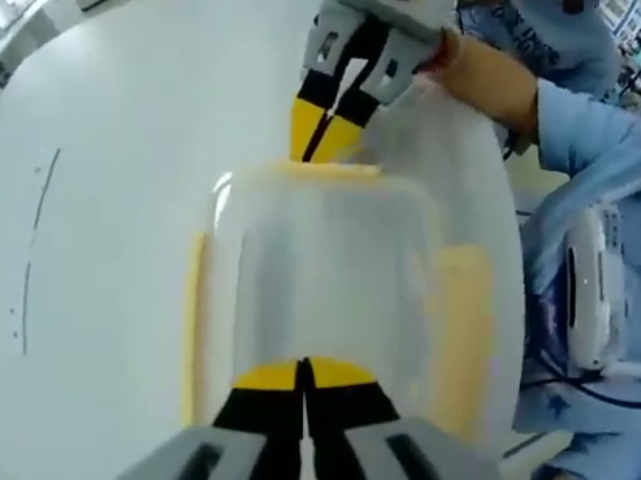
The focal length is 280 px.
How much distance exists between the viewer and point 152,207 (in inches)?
8.54

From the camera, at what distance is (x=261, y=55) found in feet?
0.879

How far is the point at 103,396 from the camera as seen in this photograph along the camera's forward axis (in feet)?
0.554

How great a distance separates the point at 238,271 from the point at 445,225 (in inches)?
7.09

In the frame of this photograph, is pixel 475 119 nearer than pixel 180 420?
No

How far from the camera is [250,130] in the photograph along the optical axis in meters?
0.240

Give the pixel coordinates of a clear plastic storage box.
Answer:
[319,269]

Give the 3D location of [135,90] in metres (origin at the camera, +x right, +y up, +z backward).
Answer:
(-0.233, 0.191, -0.252)

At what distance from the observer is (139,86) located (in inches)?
9.99

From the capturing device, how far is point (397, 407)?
0.187m

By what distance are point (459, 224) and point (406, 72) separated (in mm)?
141

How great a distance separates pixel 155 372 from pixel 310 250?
171mm

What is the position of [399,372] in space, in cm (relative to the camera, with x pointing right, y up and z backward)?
(6.5, -10.6, -19.5)

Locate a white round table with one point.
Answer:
(98, 180)

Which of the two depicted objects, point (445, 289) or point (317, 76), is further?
point (445, 289)

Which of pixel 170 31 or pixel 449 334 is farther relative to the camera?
pixel 170 31

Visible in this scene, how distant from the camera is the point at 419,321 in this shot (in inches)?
8.08

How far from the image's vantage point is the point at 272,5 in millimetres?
302

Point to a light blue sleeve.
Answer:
(605, 141)

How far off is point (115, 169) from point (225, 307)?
19.4 centimetres
